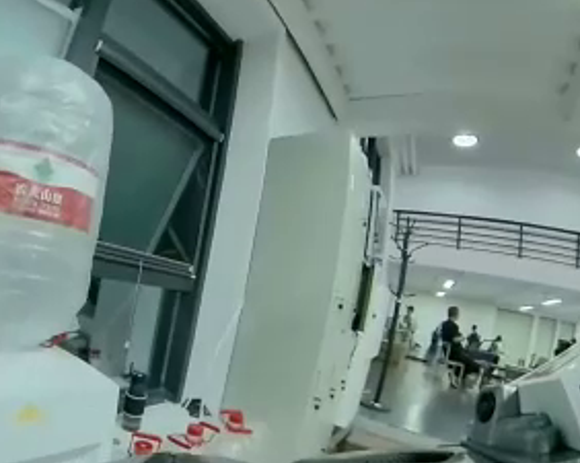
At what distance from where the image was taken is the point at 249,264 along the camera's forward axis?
1518 mm

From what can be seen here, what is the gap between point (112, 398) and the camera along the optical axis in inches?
15.03

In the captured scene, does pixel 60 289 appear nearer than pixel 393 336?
Yes

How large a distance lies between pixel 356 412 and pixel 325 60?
276.6cm

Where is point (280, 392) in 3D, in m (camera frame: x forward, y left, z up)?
(1.279, 0.006, -0.694)

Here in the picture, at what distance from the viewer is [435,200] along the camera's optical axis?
770.2cm

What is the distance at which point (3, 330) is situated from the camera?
0.28m

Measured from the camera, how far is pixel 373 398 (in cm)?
281.9

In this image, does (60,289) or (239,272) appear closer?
(60,289)

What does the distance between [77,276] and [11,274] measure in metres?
0.12

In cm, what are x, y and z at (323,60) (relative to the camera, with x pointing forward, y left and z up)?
(240.1, -31.1, 127.7)

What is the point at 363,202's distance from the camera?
5.777 feet

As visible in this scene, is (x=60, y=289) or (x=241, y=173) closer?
(x=60, y=289)

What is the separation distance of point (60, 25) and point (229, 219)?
1.16m

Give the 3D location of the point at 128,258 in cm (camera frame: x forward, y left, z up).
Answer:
(114.8, 64.6, -9.2)

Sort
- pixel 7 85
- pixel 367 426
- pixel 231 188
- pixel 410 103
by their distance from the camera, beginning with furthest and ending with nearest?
1. pixel 410 103
2. pixel 367 426
3. pixel 231 188
4. pixel 7 85

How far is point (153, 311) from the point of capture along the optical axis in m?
1.59

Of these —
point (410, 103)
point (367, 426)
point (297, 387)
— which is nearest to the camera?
point (297, 387)

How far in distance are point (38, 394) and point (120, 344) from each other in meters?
1.43

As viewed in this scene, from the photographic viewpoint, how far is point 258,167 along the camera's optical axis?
64.84 inches

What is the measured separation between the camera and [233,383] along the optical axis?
1.36 metres

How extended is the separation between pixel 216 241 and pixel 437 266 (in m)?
6.90

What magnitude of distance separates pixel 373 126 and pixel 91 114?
2742 mm
